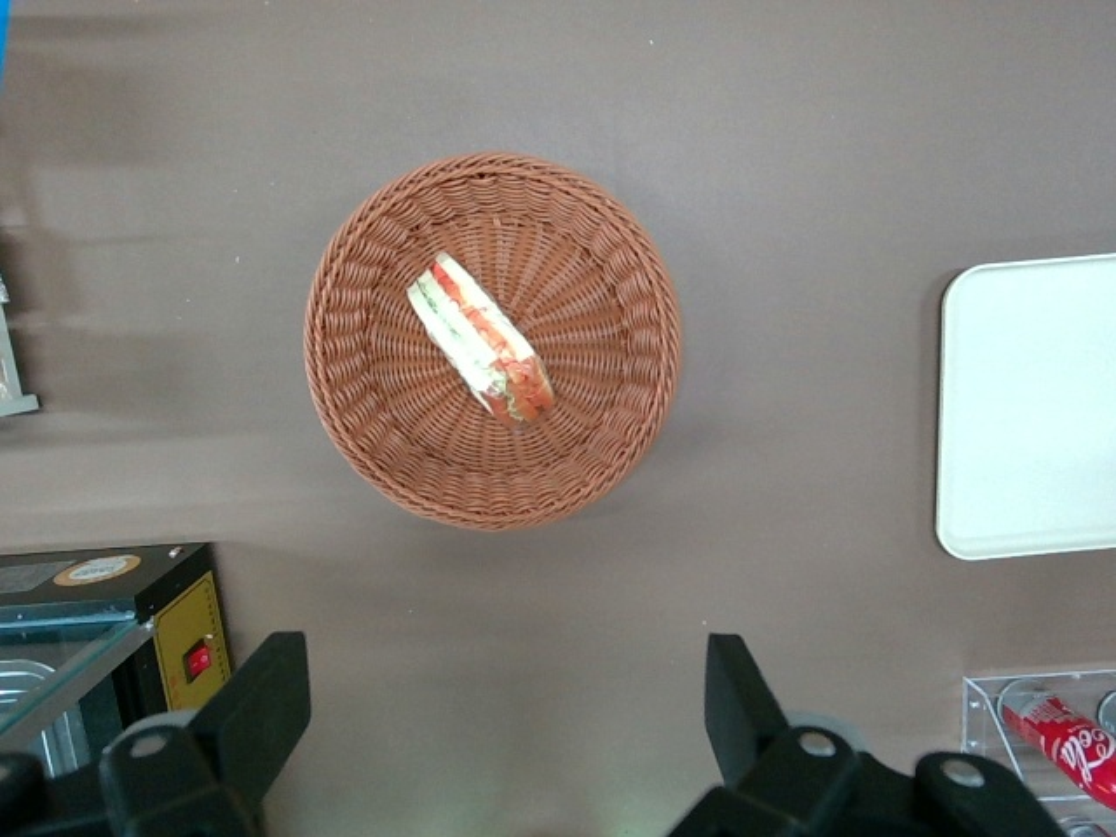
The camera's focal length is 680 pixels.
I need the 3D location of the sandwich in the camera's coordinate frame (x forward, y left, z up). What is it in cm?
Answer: (46.8, 5.7, 6.1)
